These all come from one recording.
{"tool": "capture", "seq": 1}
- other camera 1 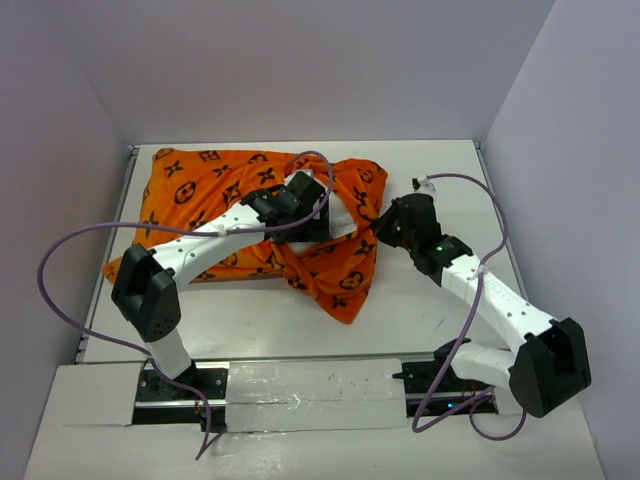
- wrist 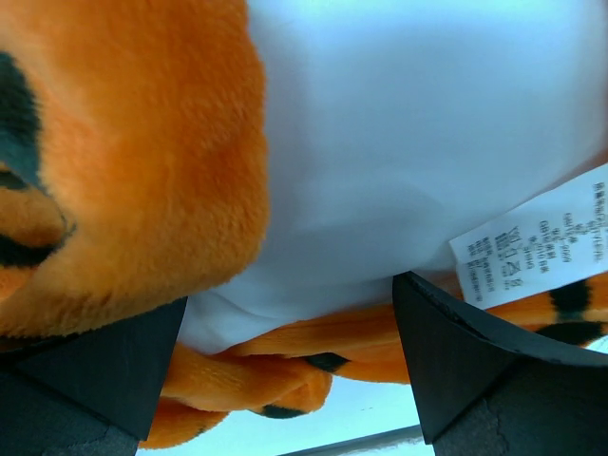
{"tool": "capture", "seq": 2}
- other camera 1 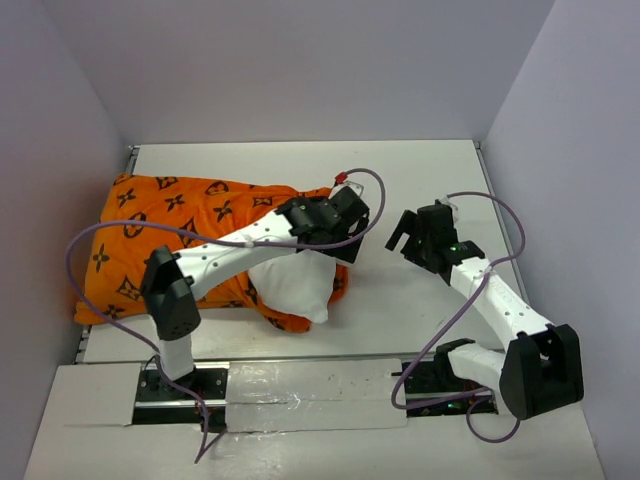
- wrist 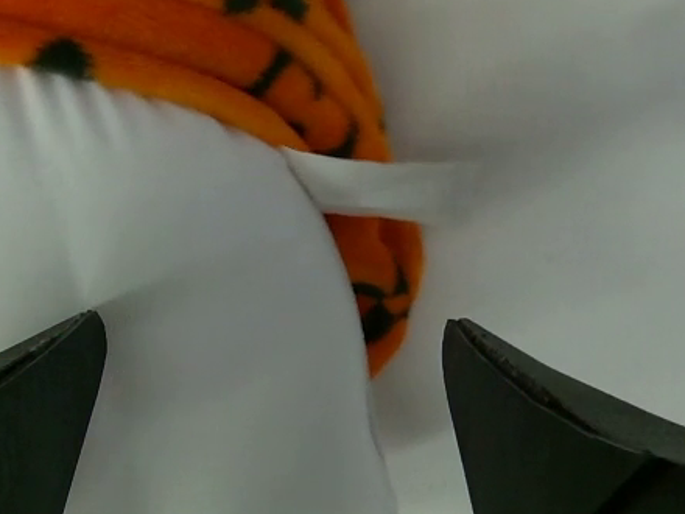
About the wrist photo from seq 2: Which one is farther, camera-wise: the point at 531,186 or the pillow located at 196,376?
The point at 531,186 is the farther one.
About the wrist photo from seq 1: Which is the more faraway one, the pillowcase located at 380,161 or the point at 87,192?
The pillowcase located at 380,161 lies farther out.
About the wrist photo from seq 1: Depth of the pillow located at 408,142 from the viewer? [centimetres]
That's 10.4 cm.
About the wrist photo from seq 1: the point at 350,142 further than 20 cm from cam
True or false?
false
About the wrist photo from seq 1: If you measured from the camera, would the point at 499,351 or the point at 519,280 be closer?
The point at 499,351, I think.
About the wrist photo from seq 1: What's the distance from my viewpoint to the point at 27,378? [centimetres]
I'd say 6.4 cm.
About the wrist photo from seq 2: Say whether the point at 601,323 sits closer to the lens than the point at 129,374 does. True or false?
false
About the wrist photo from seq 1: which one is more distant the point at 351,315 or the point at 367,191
It's the point at 351,315.
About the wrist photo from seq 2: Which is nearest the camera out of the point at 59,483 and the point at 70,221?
The point at 59,483 is the nearer one.
